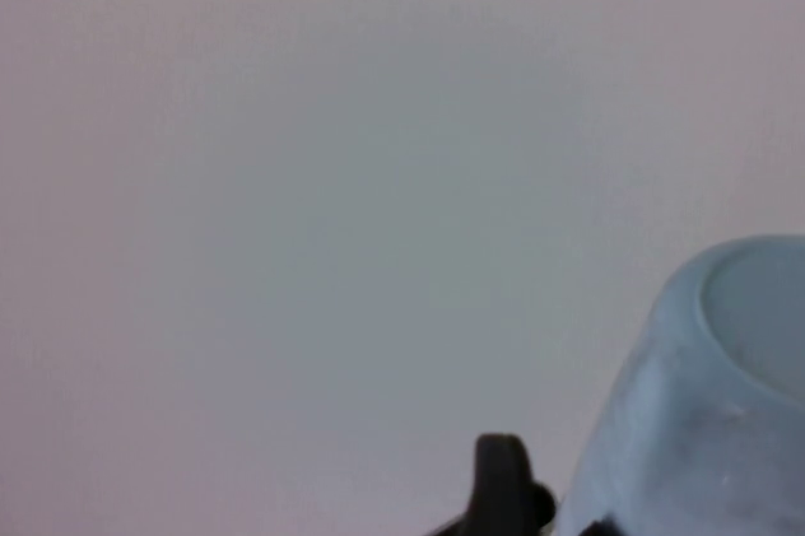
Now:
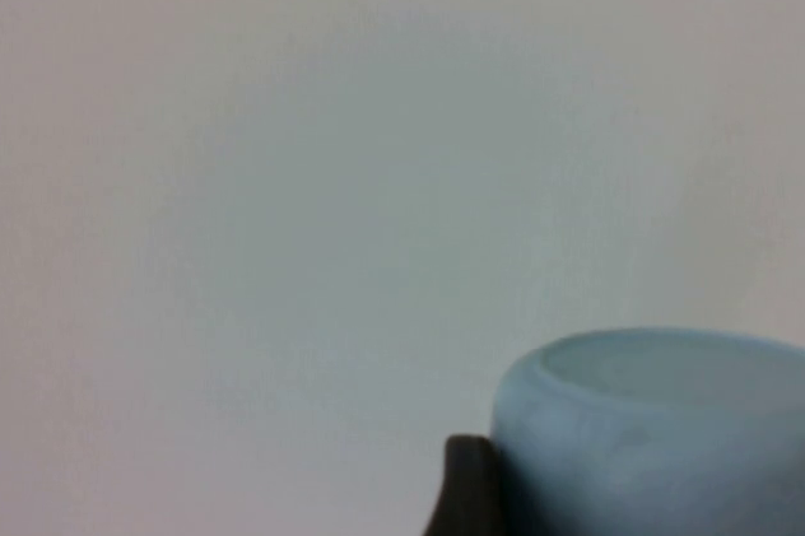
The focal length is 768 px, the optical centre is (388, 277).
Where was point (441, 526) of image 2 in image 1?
on the gripper
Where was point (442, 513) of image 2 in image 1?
on the gripper
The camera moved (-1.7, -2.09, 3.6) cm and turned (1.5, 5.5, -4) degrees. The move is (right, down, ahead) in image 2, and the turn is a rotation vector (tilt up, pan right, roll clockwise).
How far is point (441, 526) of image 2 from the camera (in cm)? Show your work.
Same point in image 1: it moves with the camera, so can't triangulate
Depth ≈ 8.9 cm
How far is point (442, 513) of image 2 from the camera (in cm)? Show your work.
Same point in image 1: it moves with the camera, so can't triangulate
Depth ≈ 9.2 cm
